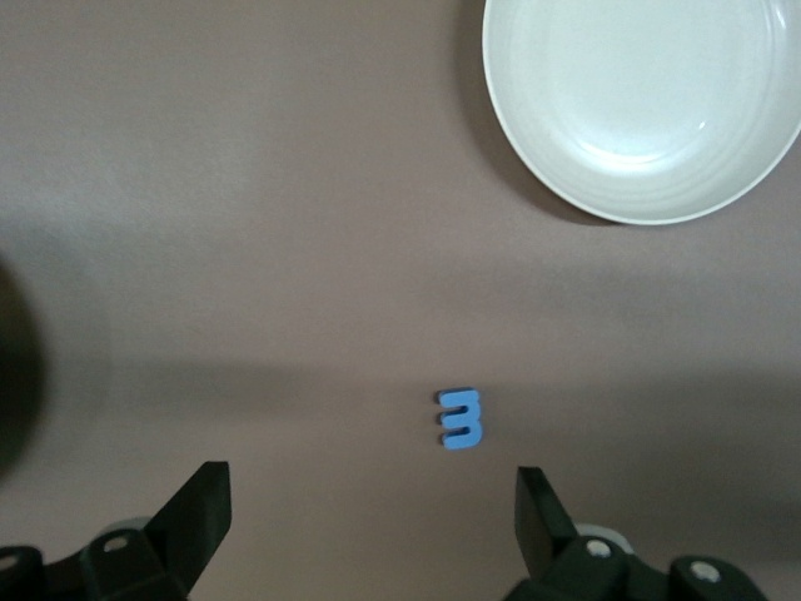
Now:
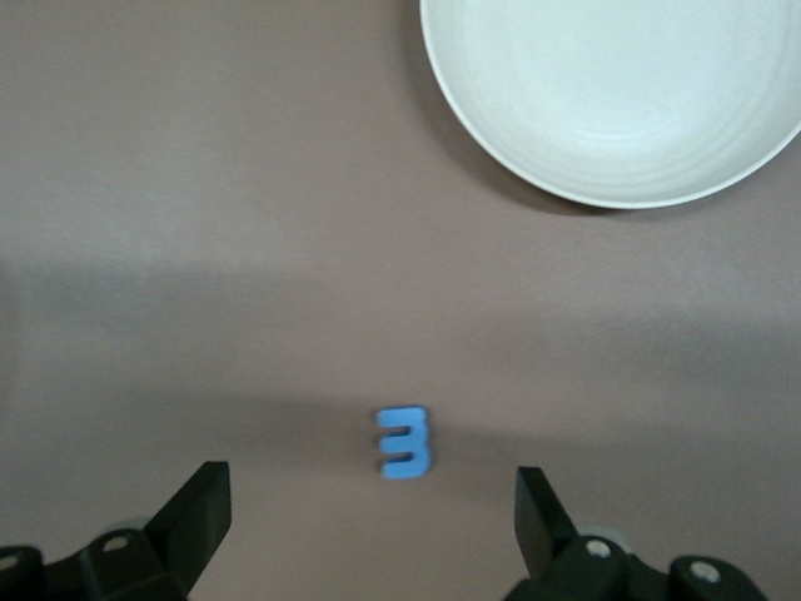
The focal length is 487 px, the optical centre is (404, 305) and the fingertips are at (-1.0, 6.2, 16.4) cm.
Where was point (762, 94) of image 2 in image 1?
[750, 126]
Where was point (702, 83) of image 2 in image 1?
[703, 113]
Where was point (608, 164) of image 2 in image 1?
[627, 184]
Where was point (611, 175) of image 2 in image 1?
[629, 193]
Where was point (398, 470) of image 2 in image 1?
[456, 442]
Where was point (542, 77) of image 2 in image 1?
[575, 106]
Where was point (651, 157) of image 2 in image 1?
[661, 176]
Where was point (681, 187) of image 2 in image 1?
[685, 205]
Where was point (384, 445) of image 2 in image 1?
[443, 422]
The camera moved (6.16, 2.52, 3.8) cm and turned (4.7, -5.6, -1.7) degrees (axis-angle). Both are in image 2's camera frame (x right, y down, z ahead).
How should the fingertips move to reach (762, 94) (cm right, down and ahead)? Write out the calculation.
In image 1: (750, 126)
Lens distortion: small
With the camera's turn undone = (750, 126) rotated by (-4.7, 5.6, 1.7) degrees = (821, 169)
Disparity in y = 169 - 94 = 75 px
Pixels from centre = 169 - 305 = -136 px
Depth = (focal length · move down - pixels from centre · move ahead) / disparity = (487 · 2.52 - (-136) · 3.8) / 75 = (1227.24 - (-516.8)) / 75 = 1744.04 / 75 = 23.3 cm
Right of the camera ≈ 17.4 cm
Down from the camera ≈ -10.2 cm
From the fingertips = (right, down, depth) - fingertips = (17.4, -10.2, 23.3) - (-1.0, 6.2, 16.4) = (18.4, -16.4, 6.9) cm
Is that point where the fingertips would close? no
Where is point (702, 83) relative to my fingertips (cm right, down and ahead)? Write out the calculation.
In image 1: (703, 113)
Lens distortion: small
With the camera's turn undone = (703, 113) rotated by (-4.7, 5.6, 1.7) degrees = (768, 156)
Disparity in y = 156 - 83 = 73 px
Pixels from centre = 156 - 305 = -149 px
Depth = (focal length · move down - pixels from centre · move ahead) / disparity = (487 · 2.52 - (-149) · 3.8) / 73 = (1227.24 - (-566.2)) / 73 = 1793.44 / 73 = 24.6 cm
Right of the camera ≈ 15.2 cm
Down from the camera ≈ -11.4 cm
From the fingertips = (right, down, depth) - fingertips = (15.2, -11.4, 24.6) - (-1.0, 6.2, 16.4) = (16.2, -17.6, 8.2) cm
Is that point where the fingertips would close? no
